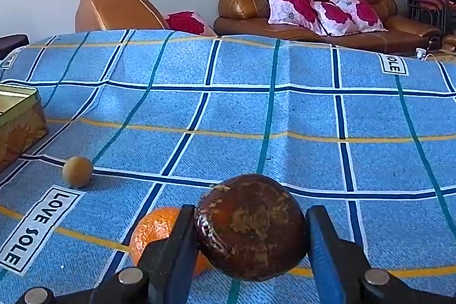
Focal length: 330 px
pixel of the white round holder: no white round holder visible
